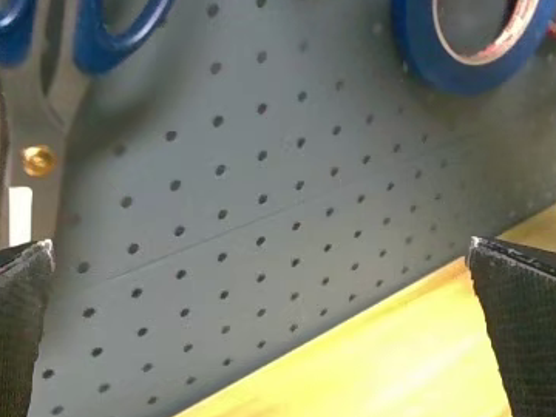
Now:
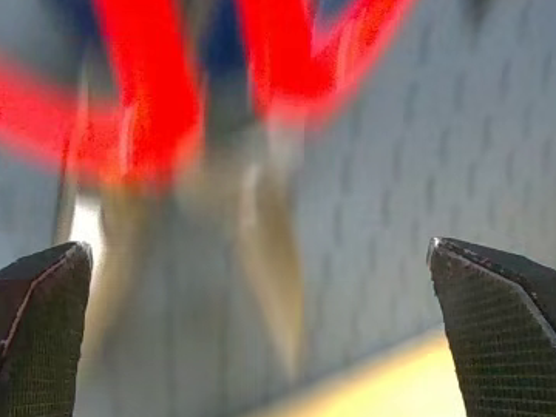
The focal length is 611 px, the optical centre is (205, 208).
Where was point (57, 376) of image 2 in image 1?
on the gripper
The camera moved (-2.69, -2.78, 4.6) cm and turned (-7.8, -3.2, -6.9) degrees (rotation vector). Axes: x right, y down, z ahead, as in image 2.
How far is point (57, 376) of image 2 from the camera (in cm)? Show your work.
Match in image 1: it moves with the camera, so can't triangulate
Estimated depth ≈ 8.4 cm
